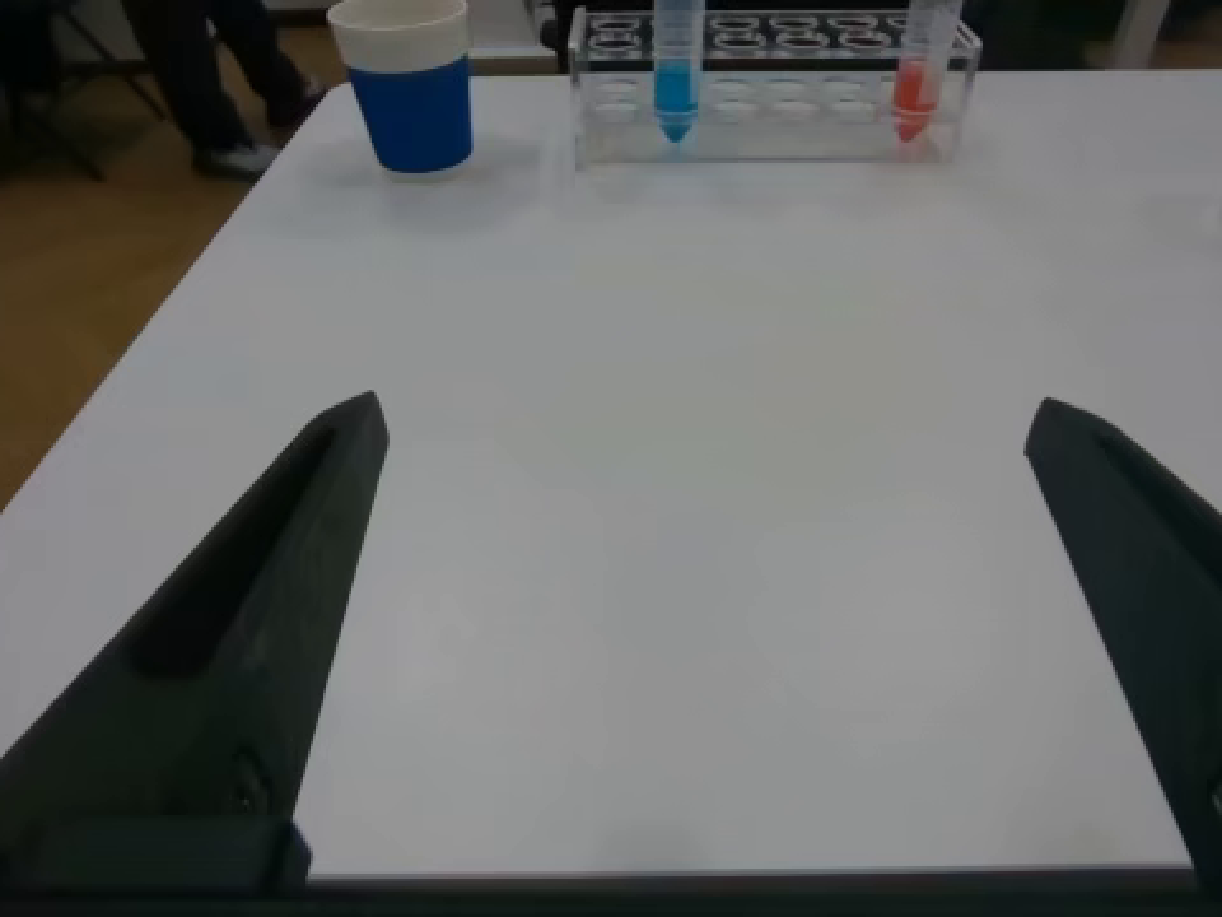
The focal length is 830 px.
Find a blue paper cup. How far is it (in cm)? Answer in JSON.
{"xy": [398, 36], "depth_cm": 43.4}
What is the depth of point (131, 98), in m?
2.54
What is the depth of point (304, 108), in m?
2.34
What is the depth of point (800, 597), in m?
0.28
